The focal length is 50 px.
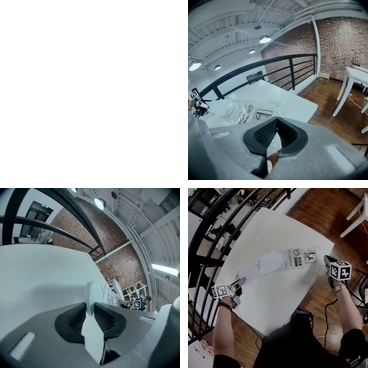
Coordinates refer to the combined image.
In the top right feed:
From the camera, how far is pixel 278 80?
1.062 metres

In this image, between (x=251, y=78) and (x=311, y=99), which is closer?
(x=311, y=99)

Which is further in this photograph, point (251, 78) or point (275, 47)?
point (251, 78)

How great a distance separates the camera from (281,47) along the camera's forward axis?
2808 millimetres

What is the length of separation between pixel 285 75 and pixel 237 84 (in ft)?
15.697

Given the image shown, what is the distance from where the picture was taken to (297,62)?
2558mm

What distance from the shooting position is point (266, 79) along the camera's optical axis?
21.837ft

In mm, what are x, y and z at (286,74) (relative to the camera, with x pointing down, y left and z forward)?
(-1145, -590, 3692)

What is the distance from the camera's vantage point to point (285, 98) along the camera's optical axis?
24.8cm

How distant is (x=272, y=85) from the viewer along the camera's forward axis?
1.377ft

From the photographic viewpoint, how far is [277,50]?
320.3 centimetres

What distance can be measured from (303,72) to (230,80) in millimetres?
6098

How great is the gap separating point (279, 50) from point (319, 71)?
278.0 cm

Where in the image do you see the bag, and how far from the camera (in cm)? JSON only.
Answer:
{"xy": [247, 107], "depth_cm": 25.4}

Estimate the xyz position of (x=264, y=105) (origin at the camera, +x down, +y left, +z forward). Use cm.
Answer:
(7.5, 6.2, 24.0)

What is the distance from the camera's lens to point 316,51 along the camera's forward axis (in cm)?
156.9

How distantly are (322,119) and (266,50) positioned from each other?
18.436ft

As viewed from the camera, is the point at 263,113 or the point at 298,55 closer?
the point at 263,113
